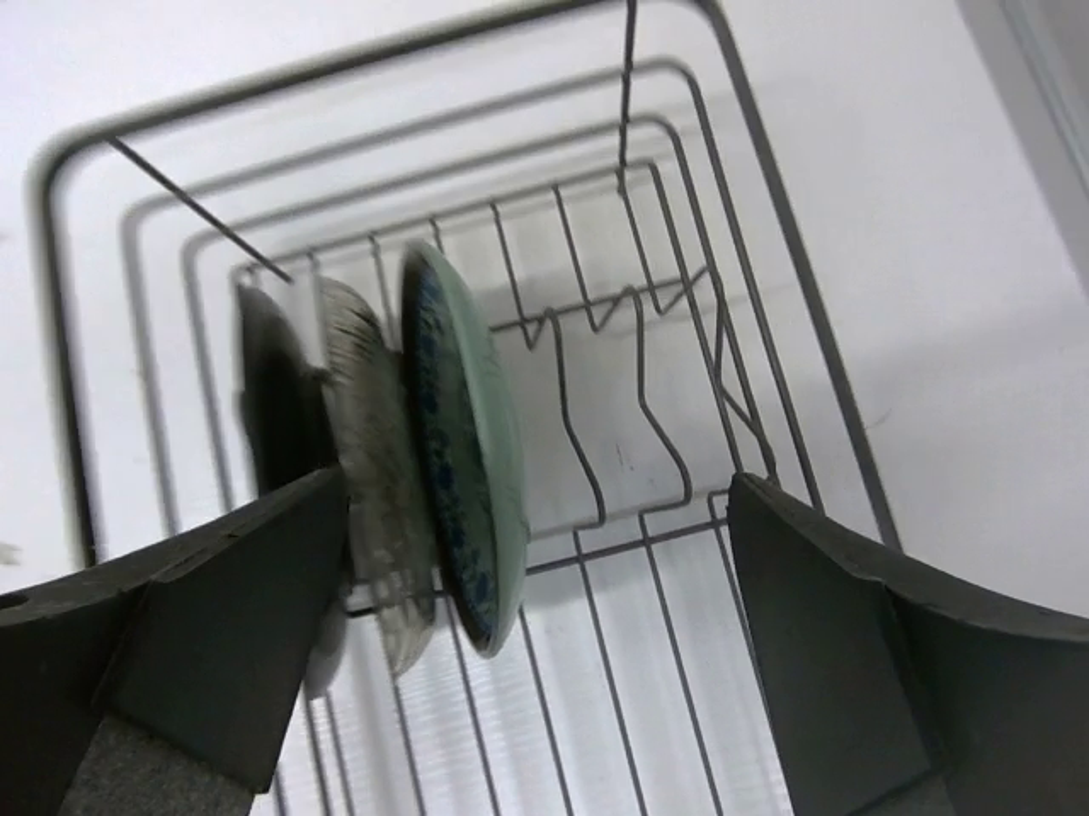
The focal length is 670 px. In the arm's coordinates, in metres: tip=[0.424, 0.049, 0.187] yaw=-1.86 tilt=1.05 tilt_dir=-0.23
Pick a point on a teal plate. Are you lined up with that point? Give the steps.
Teal plate: at (467, 434)
Going straight down, the gripper lands at: (587, 505)
Gap right in the image ≈ -0.025 m
Gap up in the image ≈ 0.018 m
Image right, in the arm's axes = (cos(yaw), sin(yaw)) = (cos(-1.86), sin(-1.86)) = (-0.285, -0.958)
Image up, in the arm's axes = (-sin(yaw), cos(yaw)) = (0.958, -0.285)
Move = gap right × image right + gap up × image up = -0.025 × (-0.285, -0.958) + 0.018 × (0.958, -0.285) = (0.024, 0.019) m
New position = tip + move = (0.424, 0.049) + (0.024, 0.019) = (0.448, 0.068) m
Length of the move = √(0.024² + 0.019²) = 0.031 m
Lined up (within 0.02 m)? 0.031 ≥ 0.02, so no
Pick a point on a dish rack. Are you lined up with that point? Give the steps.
Dish rack: at (575, 148)
Going straight down, the gripper lands at: (587, 505)
Gap right in the image ≈ -0.004 m
Gap up in the image ≈ 0.179 m
Image right, in the arm's axes = (cos(yaw), sin(yaw)) = (cos(-1.86), sin(-1.86)) = (-0.285, -0.958)
Image up, in the arm's axes = (-sin(yaw), cos(yaw)) = (0.958, -0.285)
Move = gap right × image right + gap up × image up = -0.004 × (-0.285, -0.958) + 0.179 × (0.958, -0.285) = (0.173, -0.047) m
New position = tip + move = (0.424, 0.049) + (0.173, -0.047) = (0.597, 0.002) m
Length of the move = √(0.173² + (-0.047)²) = 0.179 m
Lined up (within 0.02 m)? 0.179 ≥ 0.02, so no
